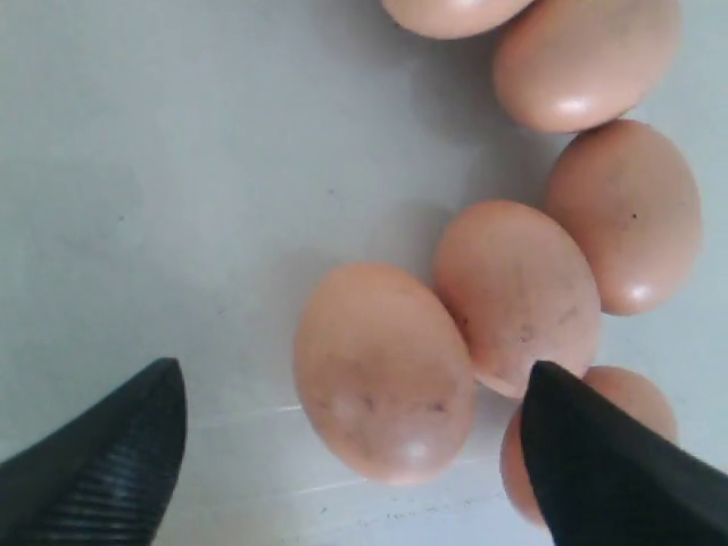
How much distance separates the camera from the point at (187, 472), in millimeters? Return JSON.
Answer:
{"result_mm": 149}
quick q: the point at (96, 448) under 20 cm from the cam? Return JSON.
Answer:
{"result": true}
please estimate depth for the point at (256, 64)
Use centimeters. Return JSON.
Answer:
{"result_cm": 15}
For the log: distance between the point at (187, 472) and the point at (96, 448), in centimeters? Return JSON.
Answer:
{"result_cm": 7}
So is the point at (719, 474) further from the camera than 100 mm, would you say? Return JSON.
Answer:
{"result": false}
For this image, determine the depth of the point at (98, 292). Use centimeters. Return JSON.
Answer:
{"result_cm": 14}
